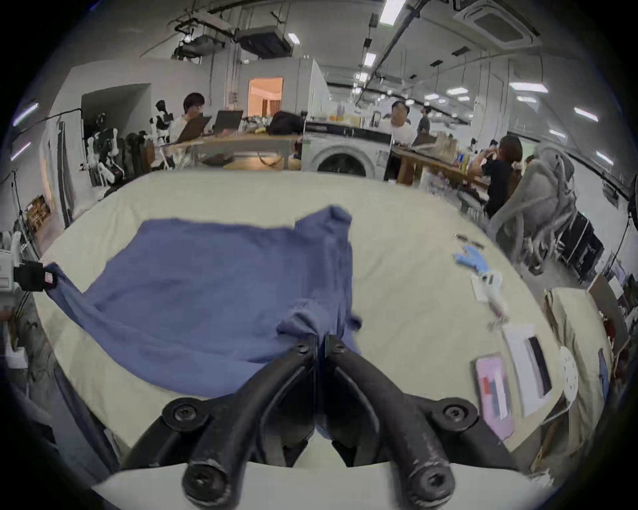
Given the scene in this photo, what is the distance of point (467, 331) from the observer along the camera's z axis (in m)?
0.252

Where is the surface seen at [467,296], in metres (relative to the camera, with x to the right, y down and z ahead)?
(0.320, 0.089, 0.318)

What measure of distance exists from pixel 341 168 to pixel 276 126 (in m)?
0.525

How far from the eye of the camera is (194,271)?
297 mm

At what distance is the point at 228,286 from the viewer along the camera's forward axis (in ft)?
0.933

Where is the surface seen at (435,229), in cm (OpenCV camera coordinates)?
(38.2, -8.2, 53.9)

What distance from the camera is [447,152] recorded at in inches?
39.51

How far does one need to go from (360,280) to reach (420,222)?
1.272 feet

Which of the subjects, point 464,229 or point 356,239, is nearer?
point 356,239

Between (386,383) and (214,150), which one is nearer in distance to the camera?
(386,383)

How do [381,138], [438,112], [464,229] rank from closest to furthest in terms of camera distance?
[464,229] → [381,138] → [438,112]

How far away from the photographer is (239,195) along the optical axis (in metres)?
0.589

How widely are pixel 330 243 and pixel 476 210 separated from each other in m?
0.935

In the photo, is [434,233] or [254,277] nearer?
[254,277]

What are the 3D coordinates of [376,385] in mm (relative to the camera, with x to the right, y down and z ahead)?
(23, 52, 62)

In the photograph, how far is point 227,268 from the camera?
31.4 cm

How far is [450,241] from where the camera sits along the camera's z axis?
49.2 cm

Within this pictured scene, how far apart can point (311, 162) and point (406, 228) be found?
0.928 meters

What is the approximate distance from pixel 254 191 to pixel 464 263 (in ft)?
2.316

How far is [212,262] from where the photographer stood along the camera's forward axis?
0.322 meters

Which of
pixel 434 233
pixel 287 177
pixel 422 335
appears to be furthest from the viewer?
pixel 287 177

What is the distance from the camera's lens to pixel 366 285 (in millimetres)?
326

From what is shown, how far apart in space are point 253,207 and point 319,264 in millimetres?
315
